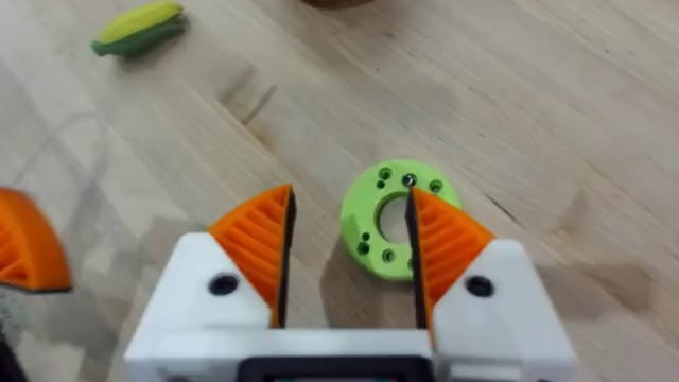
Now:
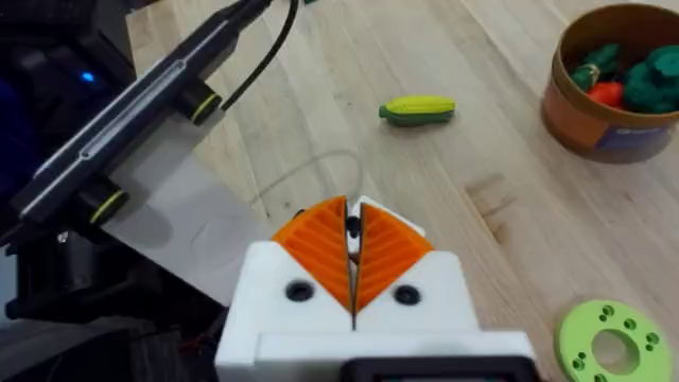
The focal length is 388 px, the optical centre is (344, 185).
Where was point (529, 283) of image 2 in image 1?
[308, 178]
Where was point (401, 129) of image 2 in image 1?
[135, 61]
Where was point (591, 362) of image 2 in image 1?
[376, 240]
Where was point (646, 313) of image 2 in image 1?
[430, 159]
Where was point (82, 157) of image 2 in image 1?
out of view
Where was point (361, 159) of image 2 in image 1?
[100, 115]
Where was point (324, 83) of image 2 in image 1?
[40, 43]
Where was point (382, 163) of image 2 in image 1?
[124, 110]
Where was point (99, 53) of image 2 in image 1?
out of view
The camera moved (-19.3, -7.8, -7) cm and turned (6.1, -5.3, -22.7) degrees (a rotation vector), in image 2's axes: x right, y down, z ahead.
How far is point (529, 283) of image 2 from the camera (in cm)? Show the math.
In image 1: (308, 178)
Lens distortion: small
With the camera's turn undone = (308, 178) rotated by (-6.1, 5.3, 22.7) degrees = (340, 212)
Disparity in x = 340 - 529 = -189 px
Pixels from centre = 340 - 344 = -4 px
Depth = (focal length * move right - pixels from centre * move ahead) / disparity = (388 * (-19.3) - (-4) * (-7)) / (-189) = (-7488.4 - 28) / (-189) = -7516.4 / (-189) = 39.8 cm
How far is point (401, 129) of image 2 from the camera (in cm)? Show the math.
In image 1: (135, 61)
Lens distortion: small
With the camera's turn undone = (135, 61) rotated by (-6.1, 5.3, 22.7) degrees = (235, 49)
Disparity in x = 235 - 401 = -166 px
Pixels from centre = 235 - 344 = -109 px
Depth = (focal length * move right - pixels from centre * move ahead) / disparity = (388 * (-19.3) - (-109) * (-7)) / (-166) = (-7488.4 - 763) / (-166) = -8251.4 / (-166) = 49.7 cm
